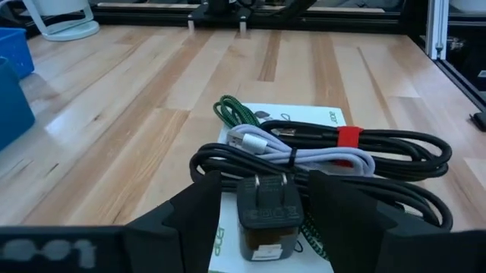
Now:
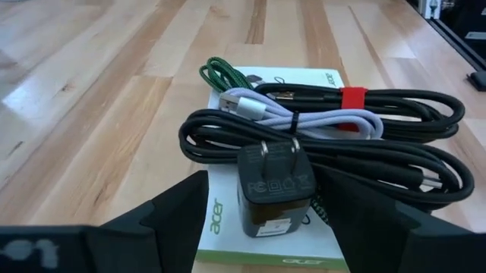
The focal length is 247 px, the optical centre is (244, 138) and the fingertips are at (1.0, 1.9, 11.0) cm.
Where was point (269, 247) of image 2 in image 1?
[264, 270]
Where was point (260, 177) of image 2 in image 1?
[254, 206]
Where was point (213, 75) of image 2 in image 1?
[225, 111]
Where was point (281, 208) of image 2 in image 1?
[271, 234]
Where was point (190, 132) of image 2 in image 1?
[200, 162]
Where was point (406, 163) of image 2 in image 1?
[390, 199]
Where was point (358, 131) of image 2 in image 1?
[352, 167]
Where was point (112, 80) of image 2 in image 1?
[137, 111]
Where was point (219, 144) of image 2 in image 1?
[225, 174]
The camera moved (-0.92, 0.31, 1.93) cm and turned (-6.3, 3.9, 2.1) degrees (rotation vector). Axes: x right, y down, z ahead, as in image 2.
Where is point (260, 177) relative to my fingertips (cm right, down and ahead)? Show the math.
Same point in image 1: (254, 206)
Lens distortion: small
With the camera's turn undone = (254, 206) rotated by (6.3, -3.9, -2.1) degrees = (239, 177)
Disparity in x = 239 - 260 = -21 px
Pixels from centre = 239 - 244 = -5 px
Depth = (focal length · move right - pixels from centre · move ahead) / disparity = (247 · (-0.92) - (-5) · 1.93) / (-21) = (-227.24 - (-9.65)) / (-21) = -217.59 / (-21) = 10.4 cm
Right of the camera = (x - centre x) · depth / focal length = (260 - 244) · 10.4 / 247 = 0.7 cm
Down from the camera = (y - centre y) · depth / focal length = (177 - 138) · 10.4 / 247 = 1.6 cm
From the fingertips = (right, down, depth) - fingertips = (0.7, 1.6, 10.4) - (1.0, 1.9, 11.0) = (-0.3, -0.3, -0.6) cm
Between the fingers? yes
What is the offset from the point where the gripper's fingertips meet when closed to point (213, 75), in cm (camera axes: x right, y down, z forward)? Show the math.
Same point in image 1: (225, 111)
Lens distortion: small
With the camera's turn undone = (225, 111) rotated by (6.3, -3.9, -2.1) degrees = (206, 84)
Disparity in y = 84 - 75 = 9 px, too small to triangulate
Depth ≈ 19.9 cm
Right of the camera = (x - centre x) · depth / focal length = (213 - 244) · 19.9 / 247 = -2.5 cm
Down from the camera = (y - centre y) · depth / focal length = (75 - 138) · 19.9 / 247 = -5.1 cm
From the fingertips = (right, down, depth) - fingertips = (-2.5, -5.1, 19.9) - (1.0, 1.9, 11.0) = (-3.5, -7.0, 8.9) cm
Between the fingers? no
